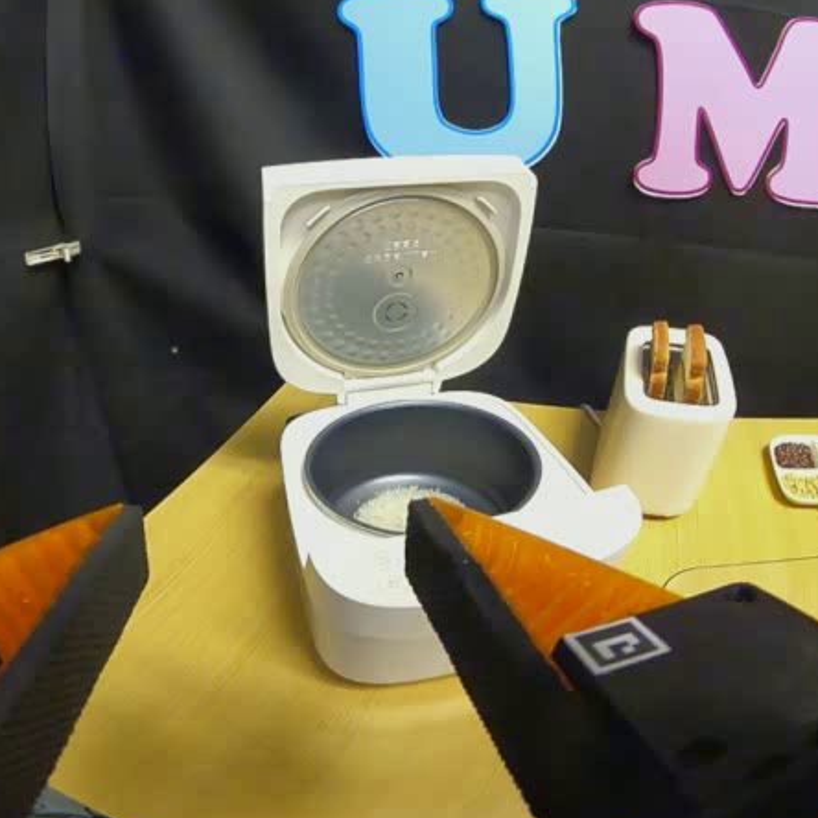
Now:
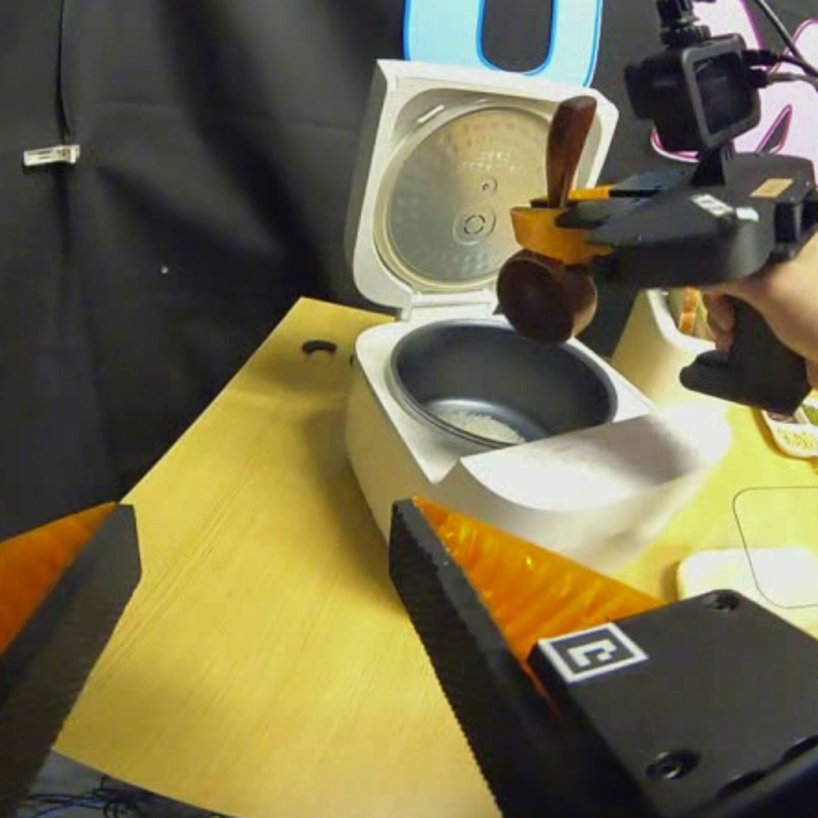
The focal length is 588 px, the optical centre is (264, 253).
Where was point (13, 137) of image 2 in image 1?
[14, 240]
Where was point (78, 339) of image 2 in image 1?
[101, 416]
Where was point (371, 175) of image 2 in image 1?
[269, 280]
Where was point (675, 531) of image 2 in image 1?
hidden
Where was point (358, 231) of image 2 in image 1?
[270, 331]
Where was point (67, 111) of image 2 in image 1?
[64, 210]
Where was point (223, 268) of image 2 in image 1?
[228, 344]
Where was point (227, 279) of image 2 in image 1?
[232, 354]
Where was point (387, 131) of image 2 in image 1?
[274, 239]
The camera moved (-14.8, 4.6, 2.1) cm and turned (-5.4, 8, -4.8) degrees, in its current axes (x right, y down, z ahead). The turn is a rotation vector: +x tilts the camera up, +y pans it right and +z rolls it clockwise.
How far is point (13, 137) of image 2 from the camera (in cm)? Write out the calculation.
Same point in image 1: (14, 240)
Lens distortion: too large to triangulate
Depth ≈ 80.1 cm
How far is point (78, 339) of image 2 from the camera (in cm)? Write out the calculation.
Same point in image 1: (101, 416)
Lens distortion: too large to triangulate
Depth ≈ 100.4 cm
